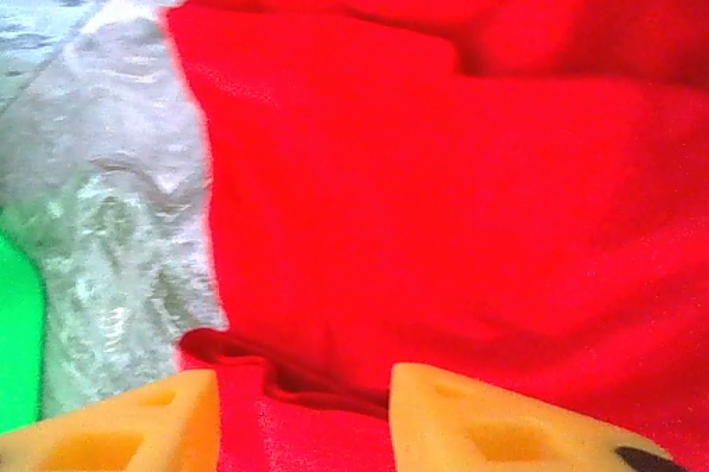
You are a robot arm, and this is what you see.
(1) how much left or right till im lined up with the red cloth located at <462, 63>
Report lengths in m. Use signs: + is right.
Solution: 0.044
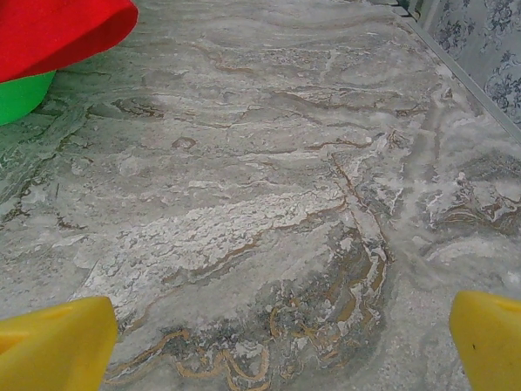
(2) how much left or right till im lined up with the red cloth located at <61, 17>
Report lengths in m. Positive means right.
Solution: -0.103
